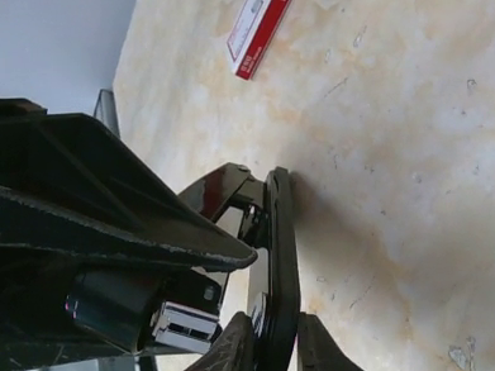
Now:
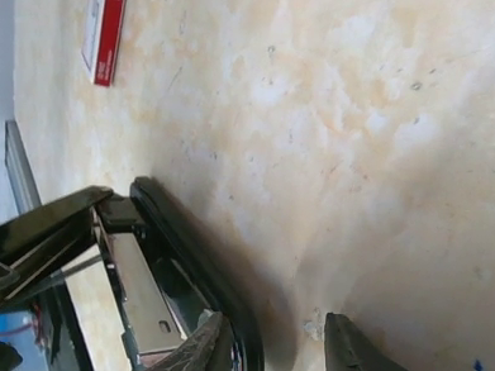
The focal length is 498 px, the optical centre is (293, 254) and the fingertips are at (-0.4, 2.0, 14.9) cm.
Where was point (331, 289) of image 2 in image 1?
out of view
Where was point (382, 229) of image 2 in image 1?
out of view
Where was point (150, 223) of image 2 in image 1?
[266, 210]
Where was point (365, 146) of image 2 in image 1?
out of view
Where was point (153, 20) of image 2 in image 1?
[321, 28]
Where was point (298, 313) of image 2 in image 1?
[445, 338]
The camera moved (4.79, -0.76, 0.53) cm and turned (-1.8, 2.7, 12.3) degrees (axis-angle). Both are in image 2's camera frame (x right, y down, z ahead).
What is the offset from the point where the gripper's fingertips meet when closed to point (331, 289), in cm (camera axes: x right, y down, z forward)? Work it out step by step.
Same point in image 1: out of view, so can't triangulate
Estimated depth ~ 15.6 cm
Right of the camera = (x - centre x) * depth / focal length = (331 - 293) * 15.6 / 498 = 1.2 cm
Down from the camera = (y - centre y) * depth / focal length = (289 - 254) * 15.6 / 498 = 1.1 cm
From the fingertips = (right, down, depth) - fingertips = (1.2, 1.1, 15.6) - (-0.4, 2.0, 14.9) = (1.6, -0.9, 0.7) cm
If I closed now, would that point be between the fingertips? maybe
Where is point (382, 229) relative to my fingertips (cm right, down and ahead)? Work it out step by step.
Same point in image 1: out of view, so can't triangulate
Estimated depth ~ 13.6 cm
Right of the camera = (x - centre x) * depth / focal length = (382 - 293) * 13.6 / 498 = 2.4 cm
Down from the camera = (y - centre y) * depth / focal length = (229 - 254) * 13.6 / 498 = -0.7 cm
From the fingertips = (right, down, depth) - fingertips = (2.4, -0.7, 13.6) - (-0.4, 2.0, 14.9) = (2.8, -2.7, -1.3) cm
If I closed now, would that point be between the fingertips? no
